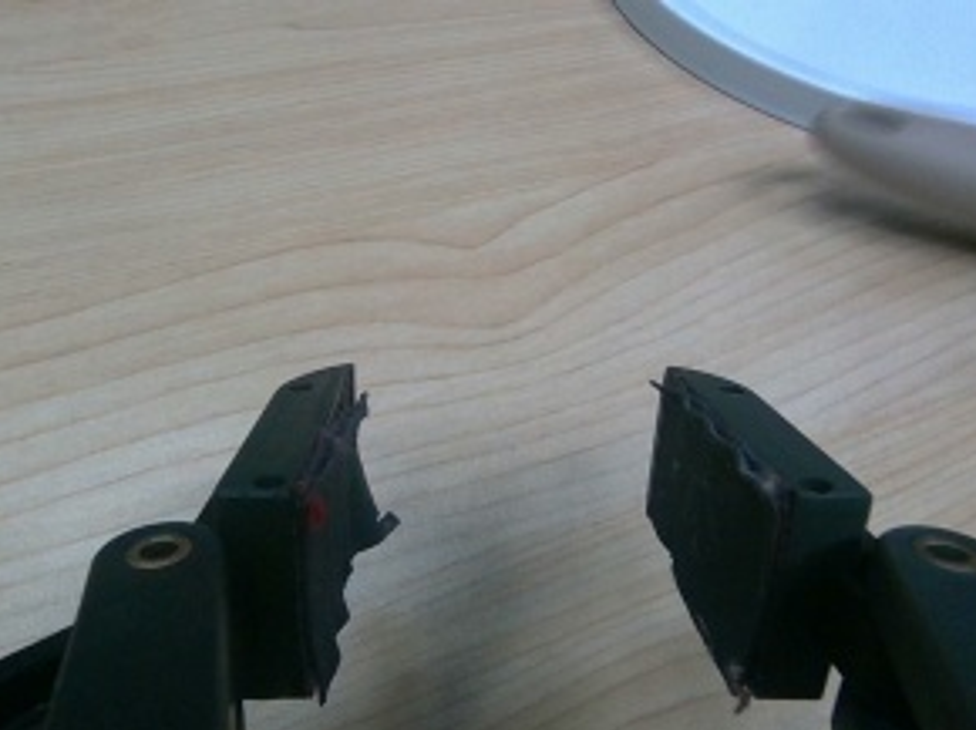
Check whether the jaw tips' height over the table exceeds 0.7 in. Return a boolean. true
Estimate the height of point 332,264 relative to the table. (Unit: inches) approximately 0.0 in
